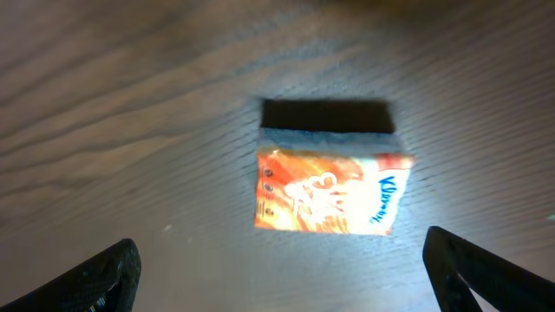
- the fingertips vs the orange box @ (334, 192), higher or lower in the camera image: Lower.
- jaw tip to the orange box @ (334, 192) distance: 5.5 cm.
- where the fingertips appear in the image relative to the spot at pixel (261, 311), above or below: Above.
